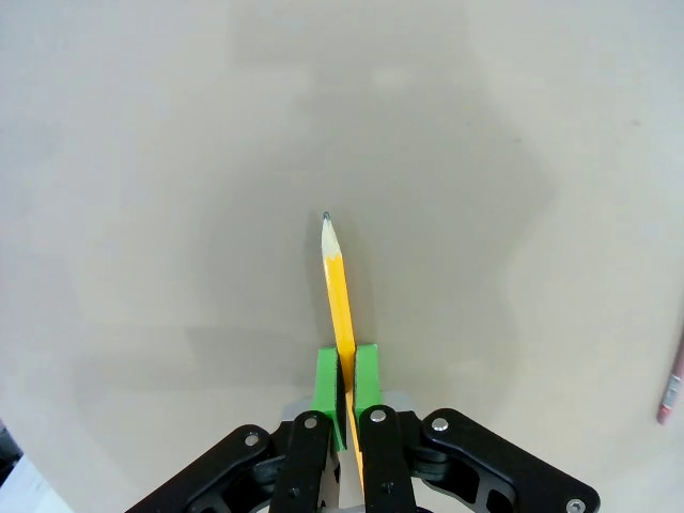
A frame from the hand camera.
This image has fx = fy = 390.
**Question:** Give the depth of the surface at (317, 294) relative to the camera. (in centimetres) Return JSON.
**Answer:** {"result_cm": 14.9}

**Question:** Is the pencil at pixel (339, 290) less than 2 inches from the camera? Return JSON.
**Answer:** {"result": false}

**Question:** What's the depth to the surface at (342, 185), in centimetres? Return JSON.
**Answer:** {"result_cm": 13.2}

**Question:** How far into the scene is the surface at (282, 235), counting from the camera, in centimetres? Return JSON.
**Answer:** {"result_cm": 14.0}

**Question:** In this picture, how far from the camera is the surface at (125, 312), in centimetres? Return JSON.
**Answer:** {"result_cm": 15.7}

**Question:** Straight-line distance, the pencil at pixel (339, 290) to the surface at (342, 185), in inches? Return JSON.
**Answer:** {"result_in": 1.5}

